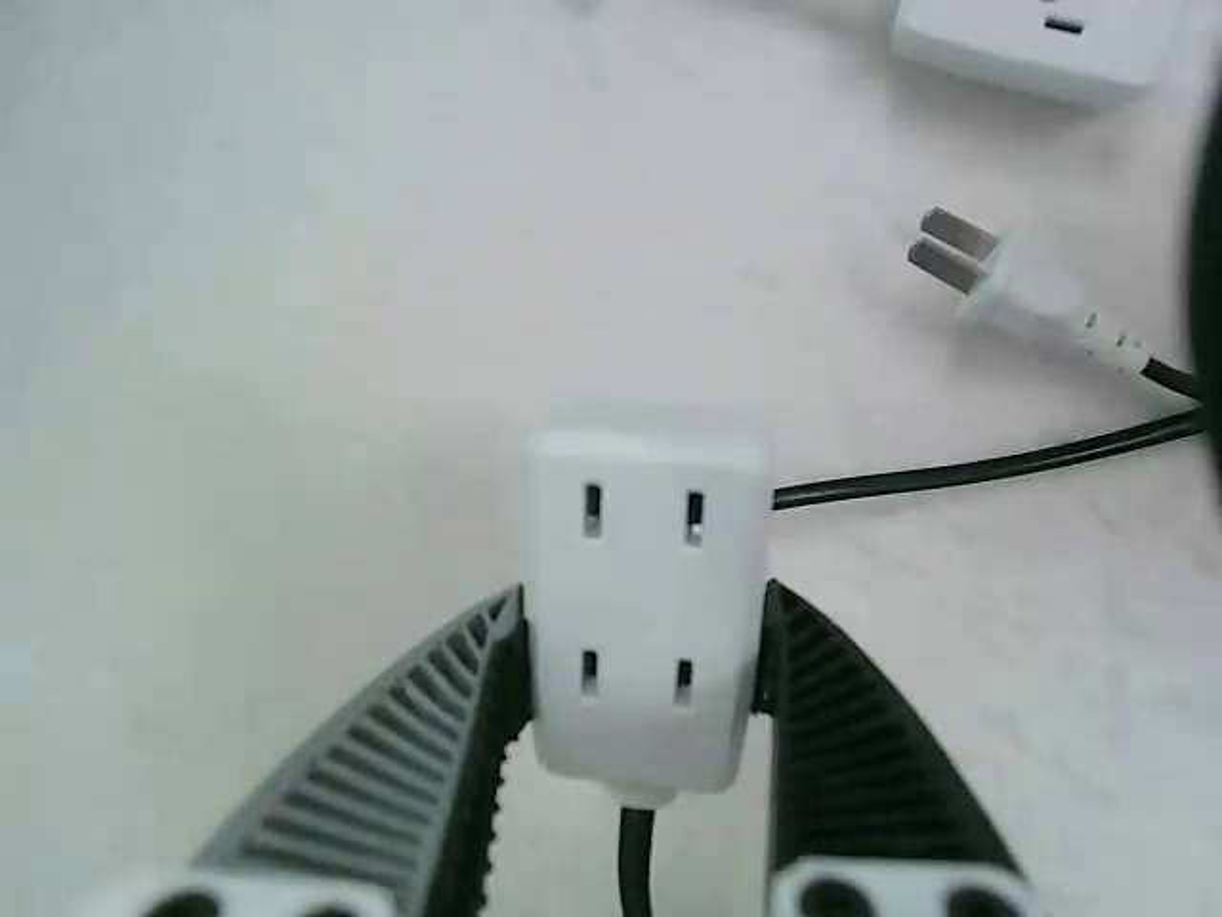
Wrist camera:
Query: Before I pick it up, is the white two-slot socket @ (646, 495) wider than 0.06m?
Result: Nope
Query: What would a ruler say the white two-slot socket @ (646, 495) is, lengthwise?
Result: 5.8cm
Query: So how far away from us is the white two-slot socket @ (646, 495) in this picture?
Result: 11.1cm
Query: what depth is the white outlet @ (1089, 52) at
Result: 16.1cm
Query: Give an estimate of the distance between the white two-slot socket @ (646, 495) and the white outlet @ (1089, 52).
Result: 12.7cm
